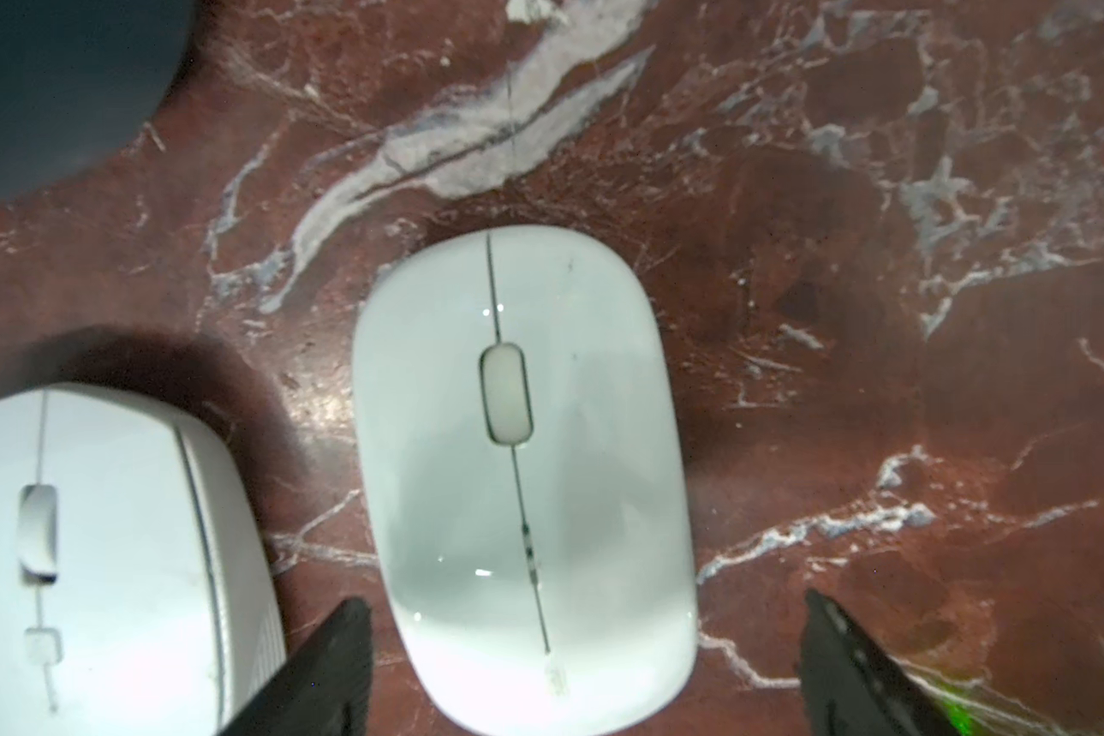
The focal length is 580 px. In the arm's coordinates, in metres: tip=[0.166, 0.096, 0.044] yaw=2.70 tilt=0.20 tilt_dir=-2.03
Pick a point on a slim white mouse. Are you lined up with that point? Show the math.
Slim white mouse: at (524, 486)
Spot straight below the gripper: (590, 586)
Gap right in the image ~ -0.012 m
Gap up in the image ~ 0.018 m
Image right, in the arm's axes = (cos(yaw), sin(yaw)) = (cos(2.70), sin(2.70)) = (-0.904, 0.427)
Image up, in the arm's axes = (-sin(yaw), cos(yaw)) = (-0.427, -0.904)
Move = gap right * image right + gap up * image up = -0.012 * (-0.904, 0.427) + 0.018 * (-0.427, -0.904) = (0.003, -0.021) m
Target = tip + move = (0.166, 0.096) + (0.003, -0.021) = (0.169, 0.075) m
Length of the move = sqrt(0.003**2 + (-0.021)**2) = 0.021 m
Lined up (within 0.02 m)? 0.021 >= 0.02, so no
